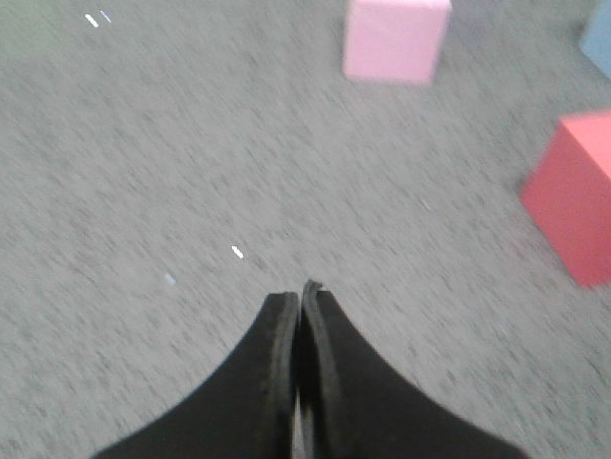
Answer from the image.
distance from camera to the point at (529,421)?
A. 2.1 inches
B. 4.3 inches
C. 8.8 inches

C

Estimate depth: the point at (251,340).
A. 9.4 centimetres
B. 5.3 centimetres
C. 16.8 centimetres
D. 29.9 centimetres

A

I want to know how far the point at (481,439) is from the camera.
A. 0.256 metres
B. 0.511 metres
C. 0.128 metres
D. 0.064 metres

D

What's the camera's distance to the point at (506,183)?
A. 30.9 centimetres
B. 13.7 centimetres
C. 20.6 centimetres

A

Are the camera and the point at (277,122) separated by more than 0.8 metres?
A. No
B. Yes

A

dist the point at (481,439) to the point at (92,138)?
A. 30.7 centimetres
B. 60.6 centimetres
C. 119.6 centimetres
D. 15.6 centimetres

A

